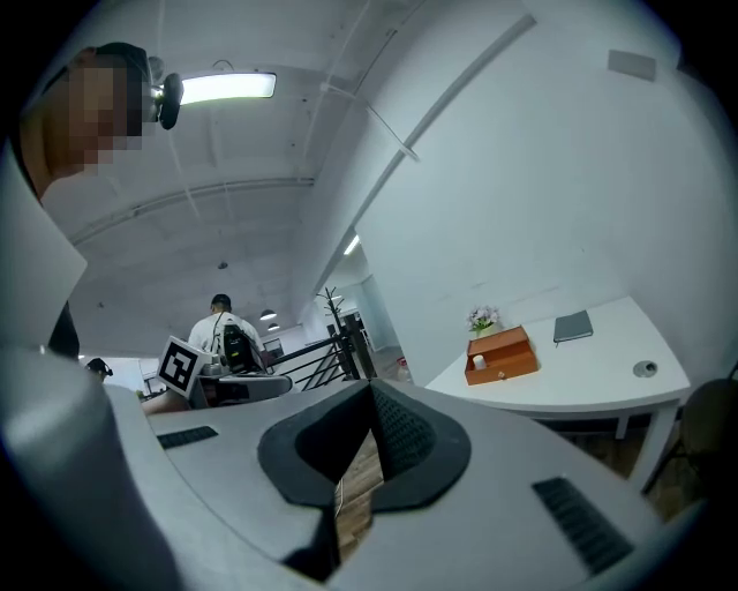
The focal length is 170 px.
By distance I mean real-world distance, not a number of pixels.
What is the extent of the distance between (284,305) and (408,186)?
18.588 feet

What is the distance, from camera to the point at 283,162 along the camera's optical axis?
6.422 feet

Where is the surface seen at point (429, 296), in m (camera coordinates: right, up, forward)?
(0.457, -0.020, 1.306)

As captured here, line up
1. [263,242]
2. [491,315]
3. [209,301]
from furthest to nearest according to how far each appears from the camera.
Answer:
[209,301]
[263,242]
[491,315]

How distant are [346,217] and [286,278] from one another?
182.80 inches

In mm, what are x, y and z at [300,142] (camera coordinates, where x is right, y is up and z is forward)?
(-941, 2022, 1790)

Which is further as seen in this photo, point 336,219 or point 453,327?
point 336,219

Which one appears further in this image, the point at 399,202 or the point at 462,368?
the point at 399,202

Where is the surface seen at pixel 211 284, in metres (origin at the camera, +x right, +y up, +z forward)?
(-4.632, 0.263, 3.999)

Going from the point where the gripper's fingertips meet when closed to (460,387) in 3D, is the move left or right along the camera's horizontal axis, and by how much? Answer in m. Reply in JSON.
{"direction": "right", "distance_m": 0.335}

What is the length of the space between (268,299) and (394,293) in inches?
215.26

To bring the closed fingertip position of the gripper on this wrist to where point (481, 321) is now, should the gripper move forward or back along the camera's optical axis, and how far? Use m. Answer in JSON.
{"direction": "forward", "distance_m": 0.697}

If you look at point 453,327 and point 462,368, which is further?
point 453,327

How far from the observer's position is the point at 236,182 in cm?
183.4

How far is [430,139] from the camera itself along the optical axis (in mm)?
909

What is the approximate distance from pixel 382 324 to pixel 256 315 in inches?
177.23

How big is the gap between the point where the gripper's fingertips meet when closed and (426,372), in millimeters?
1674

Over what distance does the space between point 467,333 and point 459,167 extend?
1.06 meters

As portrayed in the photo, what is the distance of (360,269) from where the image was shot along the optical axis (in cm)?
539.1

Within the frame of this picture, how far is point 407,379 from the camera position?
6.088ft

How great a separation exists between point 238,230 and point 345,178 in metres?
2.60

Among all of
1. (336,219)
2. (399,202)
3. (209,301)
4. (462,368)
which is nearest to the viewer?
(462,368)

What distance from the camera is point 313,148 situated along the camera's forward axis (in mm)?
1866

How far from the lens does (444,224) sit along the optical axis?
3.429 ft

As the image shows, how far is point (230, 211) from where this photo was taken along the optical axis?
7.605 feet

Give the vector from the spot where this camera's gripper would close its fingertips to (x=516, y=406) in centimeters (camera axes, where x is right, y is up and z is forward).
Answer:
(39.1, -24.7, 22.2)

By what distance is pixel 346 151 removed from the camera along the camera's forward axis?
1.59 meters
